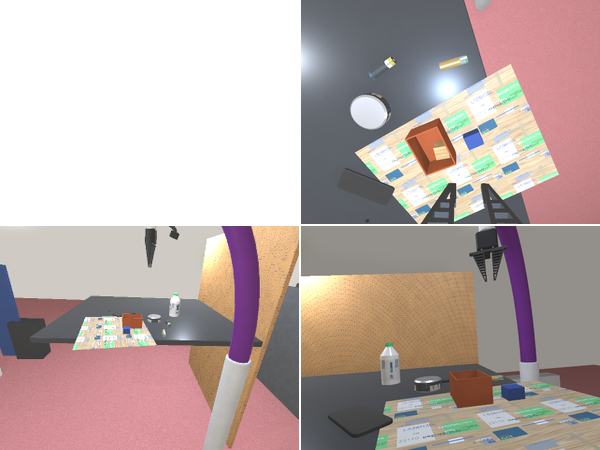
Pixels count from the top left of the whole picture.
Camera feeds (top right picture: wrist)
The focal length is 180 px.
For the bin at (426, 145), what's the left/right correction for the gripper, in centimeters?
10 centimeters to the left.
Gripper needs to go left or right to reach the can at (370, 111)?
Left.
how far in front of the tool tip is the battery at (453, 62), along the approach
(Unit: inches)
12 inches in the pointing direction.
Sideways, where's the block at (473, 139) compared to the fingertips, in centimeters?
From here, 3 centimeters to the right.
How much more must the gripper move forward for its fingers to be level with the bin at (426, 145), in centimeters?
32 centimeters forward.
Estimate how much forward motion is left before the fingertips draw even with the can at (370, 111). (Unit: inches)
Still 11 inches.
